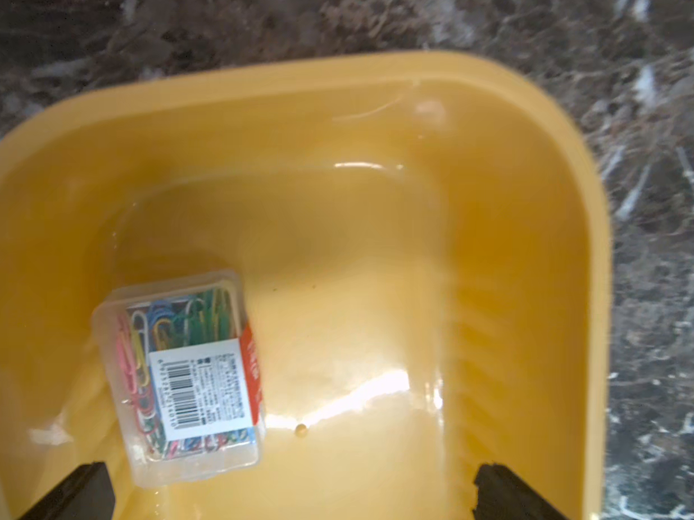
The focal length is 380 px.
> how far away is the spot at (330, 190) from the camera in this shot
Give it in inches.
Approximately 5.9 inches.
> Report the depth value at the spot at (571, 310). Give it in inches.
Approximately 4.5 inches.
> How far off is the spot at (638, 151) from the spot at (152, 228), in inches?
Approximately 8.1 inches.
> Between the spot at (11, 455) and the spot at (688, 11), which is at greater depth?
The spot at (688, 11).
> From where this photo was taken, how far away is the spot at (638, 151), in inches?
Approximately 7.2 inches.
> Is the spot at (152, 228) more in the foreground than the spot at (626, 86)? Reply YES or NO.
YES.
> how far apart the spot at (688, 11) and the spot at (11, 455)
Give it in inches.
Approximately 10.9 inches.
